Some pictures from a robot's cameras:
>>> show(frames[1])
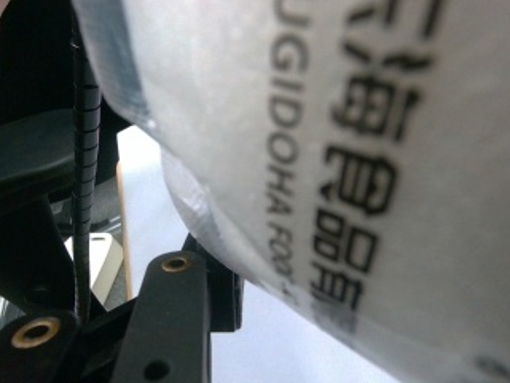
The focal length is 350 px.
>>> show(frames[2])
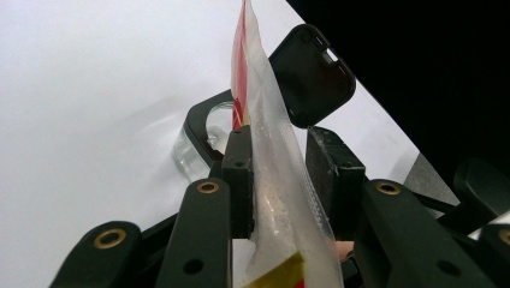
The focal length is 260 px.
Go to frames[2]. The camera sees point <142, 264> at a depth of 6.2 cm.
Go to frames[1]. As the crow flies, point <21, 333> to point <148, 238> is 22.0 cm.
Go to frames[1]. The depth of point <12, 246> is 28.1 cm.
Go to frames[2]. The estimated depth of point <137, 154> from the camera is 26.4 cm.
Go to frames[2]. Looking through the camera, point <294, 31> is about 20.7 cm away.
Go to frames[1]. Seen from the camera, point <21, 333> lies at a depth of 6.8 cm.
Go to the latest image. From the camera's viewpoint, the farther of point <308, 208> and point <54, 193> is point <54, 193>.
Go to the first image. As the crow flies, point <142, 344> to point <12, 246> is 28.0 cm.
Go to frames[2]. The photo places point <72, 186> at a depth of 23.0 cm.
